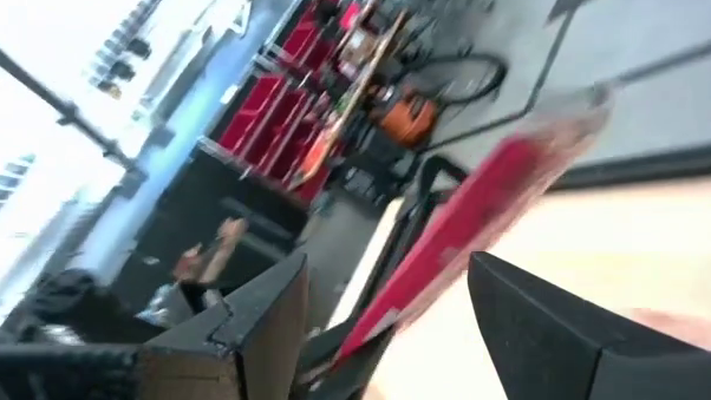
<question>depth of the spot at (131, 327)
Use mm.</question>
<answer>422 mm, roughly.</answer>
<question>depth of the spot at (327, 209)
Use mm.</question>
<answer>3806 mm, roughly.</answer>
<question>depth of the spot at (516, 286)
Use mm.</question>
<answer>81 mm, roughly.</answer>
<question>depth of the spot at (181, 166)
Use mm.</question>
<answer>3486 mm, roughly.</answer>
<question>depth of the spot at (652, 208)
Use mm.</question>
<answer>314 mm, roughly.</answer>
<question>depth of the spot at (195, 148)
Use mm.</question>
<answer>3542 mm, roughly.</answer>
